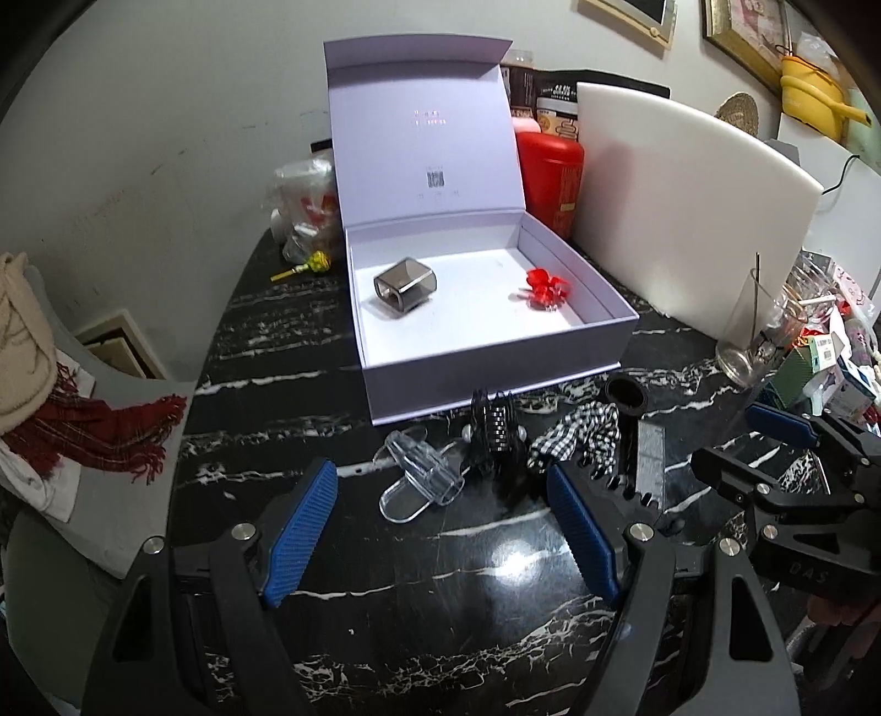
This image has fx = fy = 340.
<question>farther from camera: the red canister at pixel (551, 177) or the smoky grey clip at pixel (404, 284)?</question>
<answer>The red canister.</answer>
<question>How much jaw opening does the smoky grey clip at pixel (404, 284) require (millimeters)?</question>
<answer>57 mm.</answer>
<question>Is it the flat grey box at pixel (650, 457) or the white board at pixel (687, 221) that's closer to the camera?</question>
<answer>The flat grey box.</answer>
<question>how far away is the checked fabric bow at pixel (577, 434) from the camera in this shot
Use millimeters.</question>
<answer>190 mm.</answer>
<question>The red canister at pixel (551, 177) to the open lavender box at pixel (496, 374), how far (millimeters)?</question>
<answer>287 mm.</answer>
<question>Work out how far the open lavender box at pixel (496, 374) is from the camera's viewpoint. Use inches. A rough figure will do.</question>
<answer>10 in.</answer>
